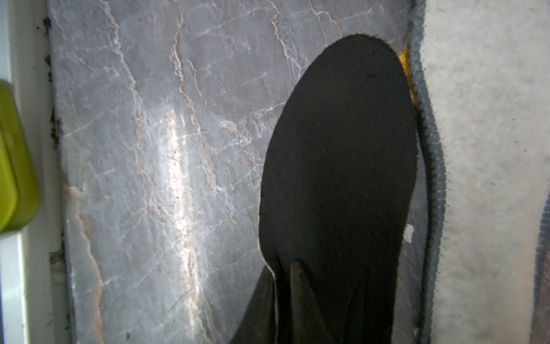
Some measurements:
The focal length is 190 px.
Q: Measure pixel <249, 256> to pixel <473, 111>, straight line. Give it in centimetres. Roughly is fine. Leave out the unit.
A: 13
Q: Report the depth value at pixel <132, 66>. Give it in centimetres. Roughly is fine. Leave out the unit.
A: 10
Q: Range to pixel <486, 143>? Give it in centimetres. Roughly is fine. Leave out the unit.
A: 10
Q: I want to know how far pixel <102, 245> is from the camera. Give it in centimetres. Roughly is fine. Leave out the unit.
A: 9
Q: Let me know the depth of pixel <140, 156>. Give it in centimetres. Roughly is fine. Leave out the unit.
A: 9
